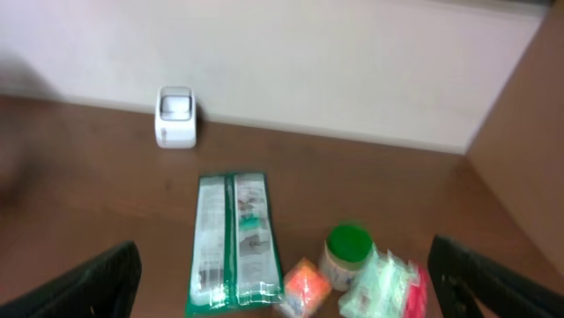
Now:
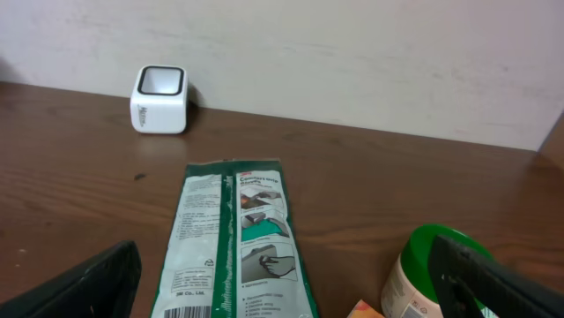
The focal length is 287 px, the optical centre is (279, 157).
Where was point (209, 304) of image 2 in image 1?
[222, 268]
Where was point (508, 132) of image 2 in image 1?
[442, 140]
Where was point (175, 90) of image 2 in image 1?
[187, 116]
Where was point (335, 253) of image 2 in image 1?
[296, 238]
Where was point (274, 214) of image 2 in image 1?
[259, 214]
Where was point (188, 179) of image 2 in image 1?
[202, 188]
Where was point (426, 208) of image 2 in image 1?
[363, 205]
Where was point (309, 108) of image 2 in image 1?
[290, 121]
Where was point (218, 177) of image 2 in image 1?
[222, 186]
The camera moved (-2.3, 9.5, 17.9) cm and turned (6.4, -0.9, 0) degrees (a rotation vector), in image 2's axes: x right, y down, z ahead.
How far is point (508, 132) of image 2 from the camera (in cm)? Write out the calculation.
In image 1: (442, 140)
Lens distortion: small
With the camera's turn undone = (442, 140) rotated by (-6.4, 0.9, 0) degrees = (448, 172)
Parallax in x = 448 - 508 = -60 px
Pixels from centre = 448 - 279 = 169 px
Depth = (focal length * move right - pixels from centre * move ahead) / parallax = (287 * (-2.3) - 169 * 17.9) / (-60) = (-660.1 - 3025.1) / (-60) = -3685.2 / (-60) = 61.4 cm
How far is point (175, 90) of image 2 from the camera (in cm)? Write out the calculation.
In image 1: (187, 116)
Lens distortion: small
With the camera's turn undone = (187, 116) rotated by (-6.4, 0.9, 0) degrees = (193, 148)
Parallax in y = 148 - 90 = 58 px
Pixels from centre = 148 - 157 = -9 px
Depth = (focal length * move down - pixels from centre * move ahead) / parallax = (287 * 9.5 - (-9) * 17.9) / 58 = (2726.5 - (-161.1)) / 58 = 2887.6 / 58 = 49.8 cm
